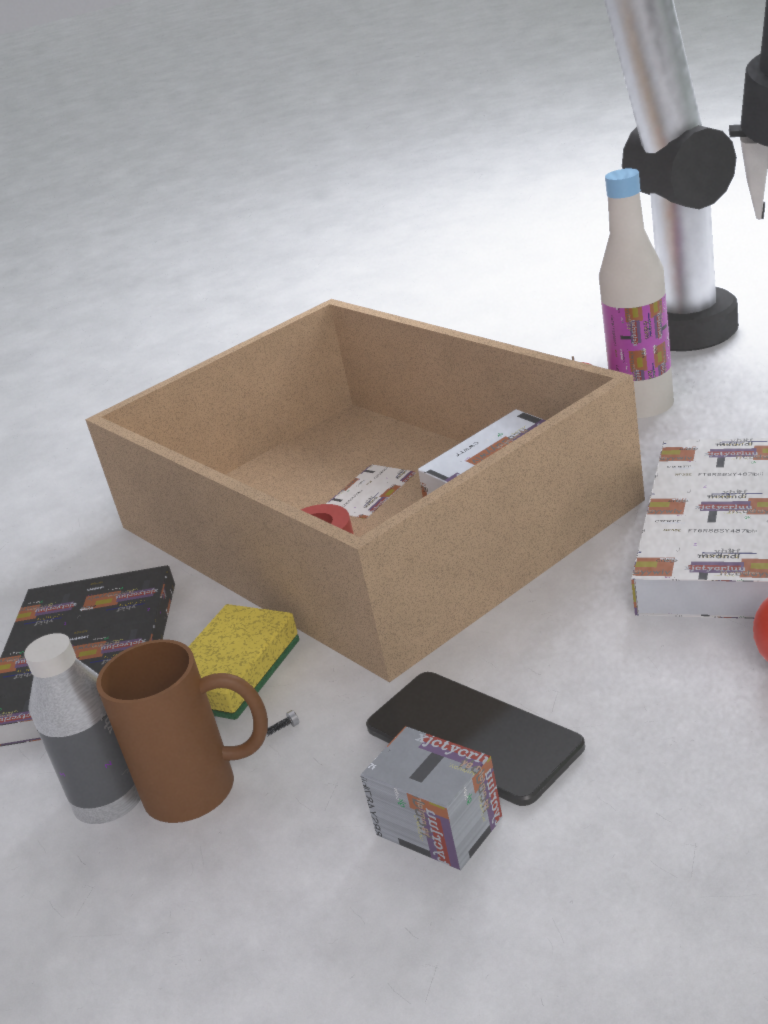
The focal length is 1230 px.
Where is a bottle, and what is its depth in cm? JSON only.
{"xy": [78, 732], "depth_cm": 80.8}
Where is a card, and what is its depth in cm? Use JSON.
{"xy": [371, 490], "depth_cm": 116.6}
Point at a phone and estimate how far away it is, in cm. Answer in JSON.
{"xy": [486, 729], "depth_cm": 84.3}
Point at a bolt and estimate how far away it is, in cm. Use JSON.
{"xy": [284, 723], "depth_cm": 89.2}
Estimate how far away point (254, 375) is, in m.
1.24
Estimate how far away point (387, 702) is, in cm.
88.8
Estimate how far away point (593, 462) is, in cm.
100.6
